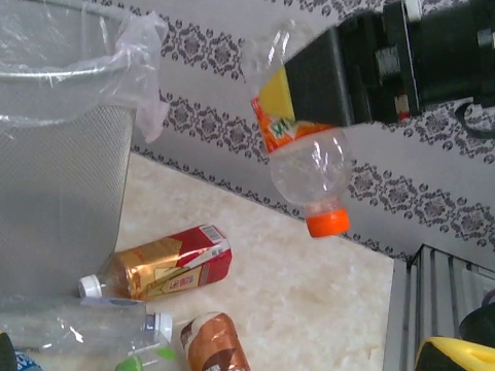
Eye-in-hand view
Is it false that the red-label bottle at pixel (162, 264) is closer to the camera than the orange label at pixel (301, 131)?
yes
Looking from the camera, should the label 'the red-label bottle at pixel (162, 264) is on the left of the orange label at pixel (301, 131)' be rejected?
no
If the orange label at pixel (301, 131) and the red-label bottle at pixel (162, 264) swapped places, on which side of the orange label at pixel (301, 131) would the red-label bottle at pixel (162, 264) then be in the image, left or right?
right
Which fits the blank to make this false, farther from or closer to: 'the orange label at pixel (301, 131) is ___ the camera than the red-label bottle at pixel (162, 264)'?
farther from
